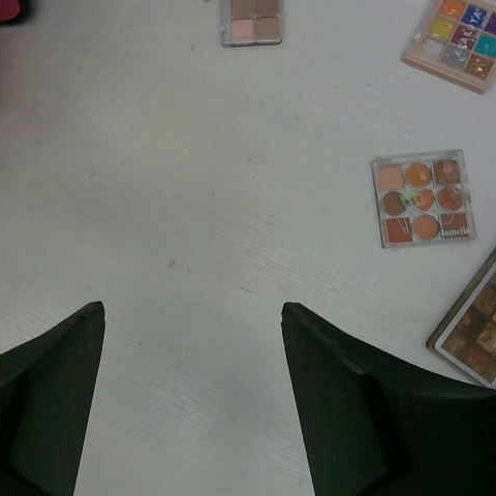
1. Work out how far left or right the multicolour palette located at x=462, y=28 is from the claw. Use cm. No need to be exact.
22 right
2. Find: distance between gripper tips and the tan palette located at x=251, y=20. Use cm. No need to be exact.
30
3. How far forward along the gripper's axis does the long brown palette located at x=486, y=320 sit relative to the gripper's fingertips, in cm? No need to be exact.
7
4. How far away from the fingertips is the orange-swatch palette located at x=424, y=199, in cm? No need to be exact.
25
